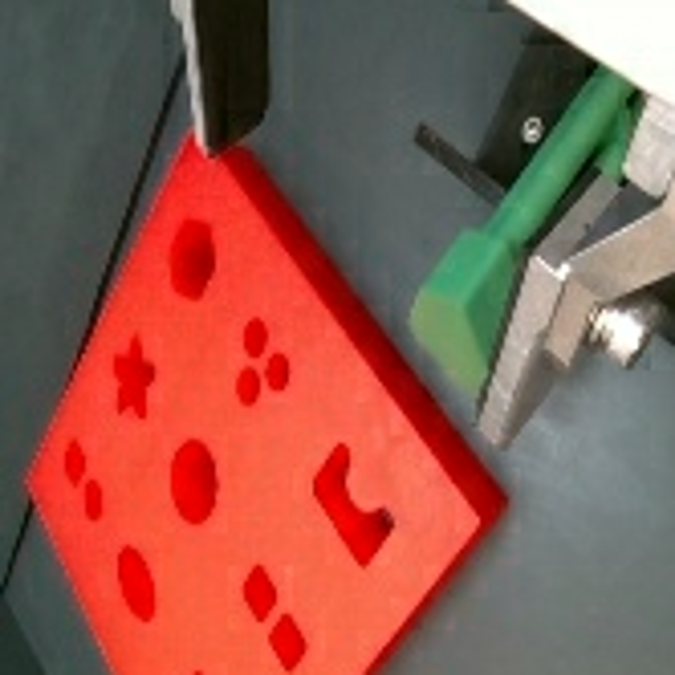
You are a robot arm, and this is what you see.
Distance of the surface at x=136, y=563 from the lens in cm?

40.0 centimeters

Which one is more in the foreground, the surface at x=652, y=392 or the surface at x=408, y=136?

The surface at x=652, y=392

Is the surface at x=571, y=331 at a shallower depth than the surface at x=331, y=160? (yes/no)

Yes

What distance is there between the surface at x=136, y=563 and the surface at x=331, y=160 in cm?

22.6 centimeters

